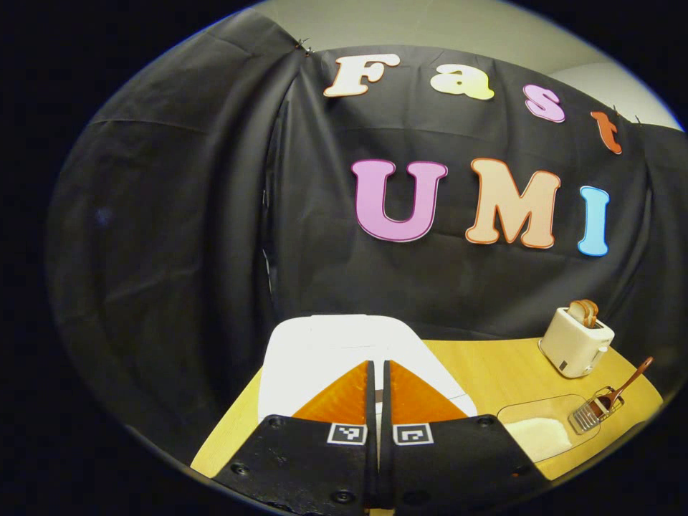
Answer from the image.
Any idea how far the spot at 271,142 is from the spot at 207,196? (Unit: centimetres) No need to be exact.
33
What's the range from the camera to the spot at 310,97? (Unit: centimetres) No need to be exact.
65
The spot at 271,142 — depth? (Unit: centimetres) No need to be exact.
65
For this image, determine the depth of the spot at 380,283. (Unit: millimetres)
726
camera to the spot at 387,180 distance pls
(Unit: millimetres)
656
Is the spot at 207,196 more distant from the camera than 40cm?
yes
